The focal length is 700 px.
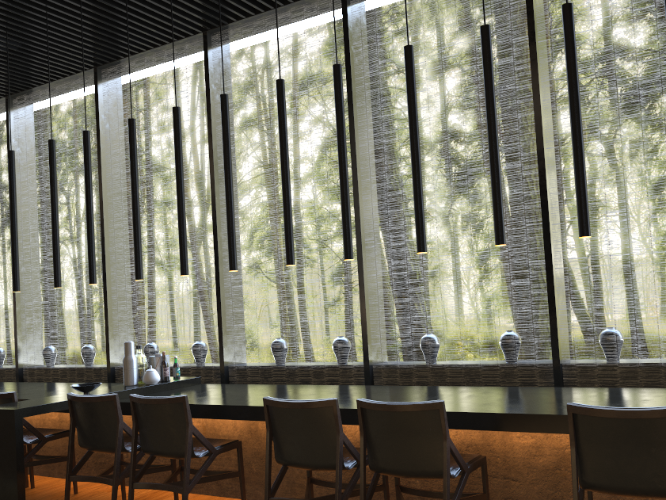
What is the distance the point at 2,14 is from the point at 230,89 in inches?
81.4

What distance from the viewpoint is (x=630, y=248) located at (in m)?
4.78

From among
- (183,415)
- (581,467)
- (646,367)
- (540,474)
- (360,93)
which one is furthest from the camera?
(360,93)

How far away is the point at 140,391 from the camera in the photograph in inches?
207

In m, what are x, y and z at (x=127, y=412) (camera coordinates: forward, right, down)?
(4.88, -1.45, 1.15)

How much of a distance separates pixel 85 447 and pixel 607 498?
3.18 meters

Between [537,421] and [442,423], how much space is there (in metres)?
0.55

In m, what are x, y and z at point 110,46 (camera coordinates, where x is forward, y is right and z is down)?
(6.86, -2.17, -1.98)

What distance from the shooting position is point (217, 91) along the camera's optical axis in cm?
670

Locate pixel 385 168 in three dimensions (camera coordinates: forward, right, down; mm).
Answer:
(5728, 423, -660)

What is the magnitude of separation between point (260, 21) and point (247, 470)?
400cm

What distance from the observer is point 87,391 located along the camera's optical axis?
5010mm

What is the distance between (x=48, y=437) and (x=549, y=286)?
376 centimetres

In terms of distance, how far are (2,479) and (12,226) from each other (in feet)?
8.37

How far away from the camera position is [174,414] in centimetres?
409

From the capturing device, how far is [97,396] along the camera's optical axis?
4346 millimetres

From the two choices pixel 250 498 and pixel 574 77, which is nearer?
pixel 574 77

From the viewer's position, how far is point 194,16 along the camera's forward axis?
252 inches

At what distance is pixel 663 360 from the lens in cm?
465

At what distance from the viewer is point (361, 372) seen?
576cm

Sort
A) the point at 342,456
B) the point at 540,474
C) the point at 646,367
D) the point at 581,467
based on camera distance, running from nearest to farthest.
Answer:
the point at 581,467, the point at 342,456, the point at 540,474, the point at 646,367
